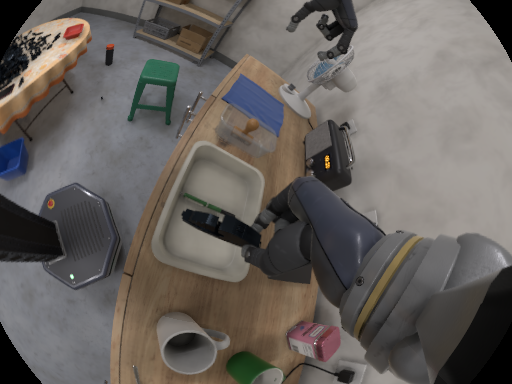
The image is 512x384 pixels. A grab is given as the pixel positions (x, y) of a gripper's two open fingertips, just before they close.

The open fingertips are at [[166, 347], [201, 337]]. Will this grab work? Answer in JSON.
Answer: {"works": false, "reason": "too_narrow"}

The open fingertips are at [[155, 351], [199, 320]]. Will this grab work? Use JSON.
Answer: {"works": true}

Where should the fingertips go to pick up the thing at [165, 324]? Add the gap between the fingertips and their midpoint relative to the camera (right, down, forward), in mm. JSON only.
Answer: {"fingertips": [[157, 351], [209, 333]], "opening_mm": 90, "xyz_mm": [-107, 226, 172]}

